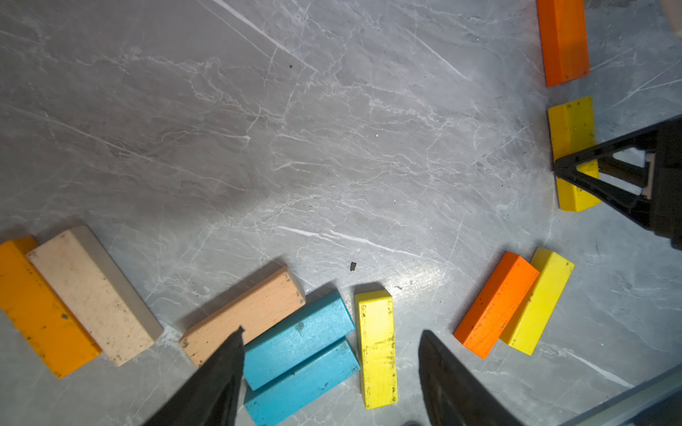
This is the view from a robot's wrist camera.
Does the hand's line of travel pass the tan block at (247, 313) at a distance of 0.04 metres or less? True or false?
False.
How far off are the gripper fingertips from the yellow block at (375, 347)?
0.120 metres.
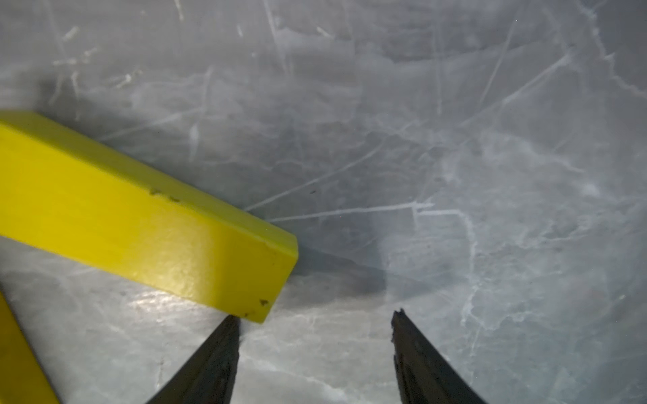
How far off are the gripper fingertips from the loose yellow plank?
0.075 metres.
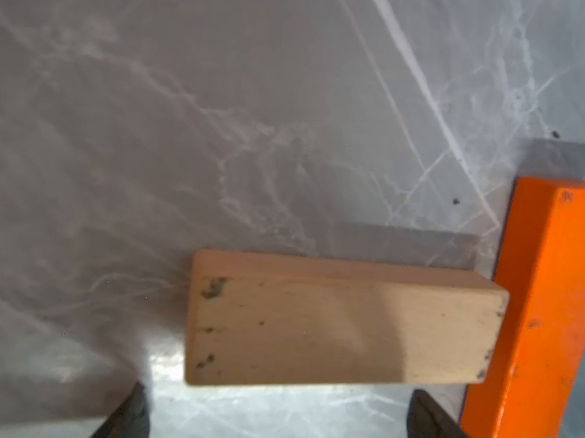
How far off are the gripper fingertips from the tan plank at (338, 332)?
0.026 metres.
